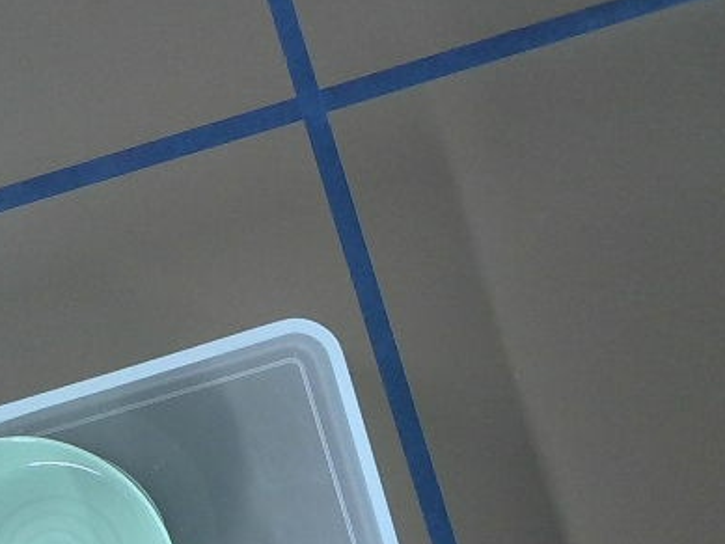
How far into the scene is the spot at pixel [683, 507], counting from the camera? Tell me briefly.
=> I'd estimate 14.4in.
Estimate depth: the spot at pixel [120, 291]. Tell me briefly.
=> Depth: 14.0in.
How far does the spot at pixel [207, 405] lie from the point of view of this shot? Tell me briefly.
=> 14.0in, roughly.
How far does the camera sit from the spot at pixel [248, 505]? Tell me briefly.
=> I'd estimate 14.0in.
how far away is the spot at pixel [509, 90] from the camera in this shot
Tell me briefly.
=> 14.6in, roughly.
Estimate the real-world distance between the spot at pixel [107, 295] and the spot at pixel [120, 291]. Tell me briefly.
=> My estimate is 0.2in.
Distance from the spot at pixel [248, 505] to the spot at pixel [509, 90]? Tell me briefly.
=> Best guess: 8.0in.
